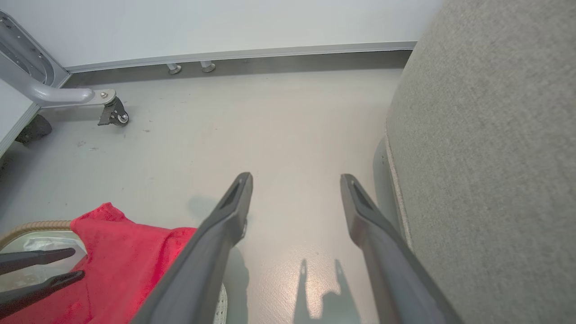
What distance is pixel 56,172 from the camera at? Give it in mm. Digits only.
489
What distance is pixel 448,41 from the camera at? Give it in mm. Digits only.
167
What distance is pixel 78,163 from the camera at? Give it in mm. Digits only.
494
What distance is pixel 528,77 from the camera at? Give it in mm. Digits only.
108
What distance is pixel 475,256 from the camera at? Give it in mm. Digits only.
129
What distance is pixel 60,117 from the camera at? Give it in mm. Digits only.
586
